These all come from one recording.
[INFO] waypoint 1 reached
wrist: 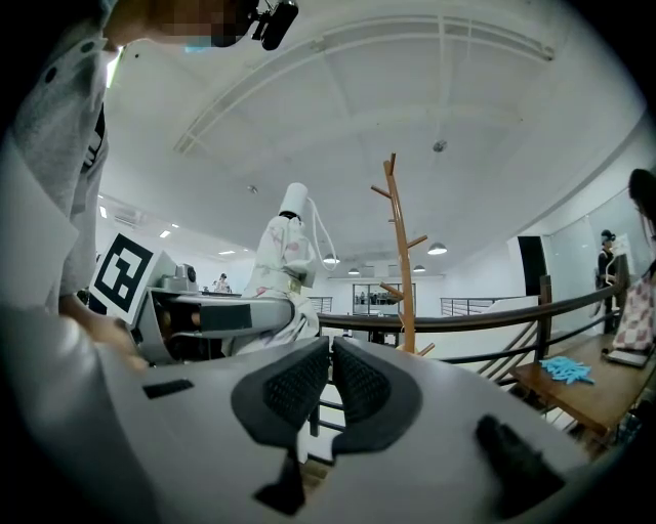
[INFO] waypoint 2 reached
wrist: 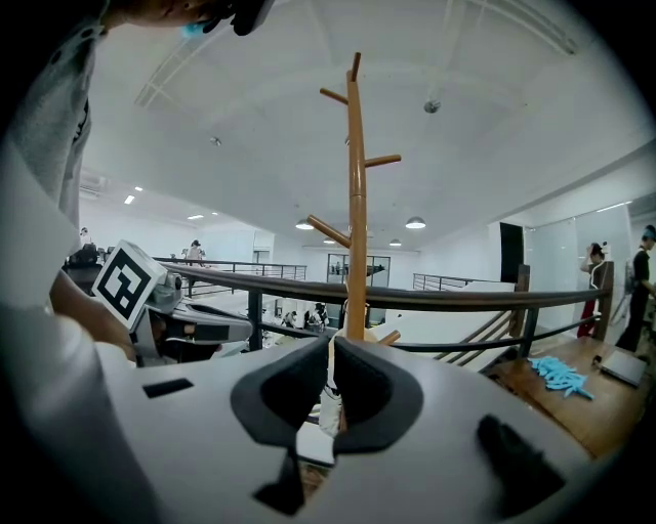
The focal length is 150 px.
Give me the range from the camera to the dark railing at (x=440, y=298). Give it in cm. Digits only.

51

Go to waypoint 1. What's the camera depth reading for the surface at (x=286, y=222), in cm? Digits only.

17

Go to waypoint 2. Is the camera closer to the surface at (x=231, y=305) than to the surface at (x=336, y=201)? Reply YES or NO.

YES

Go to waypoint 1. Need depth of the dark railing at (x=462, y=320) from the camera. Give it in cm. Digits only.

63

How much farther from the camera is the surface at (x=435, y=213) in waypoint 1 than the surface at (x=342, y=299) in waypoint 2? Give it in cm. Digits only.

303

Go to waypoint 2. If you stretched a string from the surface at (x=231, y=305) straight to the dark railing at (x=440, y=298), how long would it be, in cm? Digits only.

434

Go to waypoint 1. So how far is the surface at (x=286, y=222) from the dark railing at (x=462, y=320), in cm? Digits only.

92

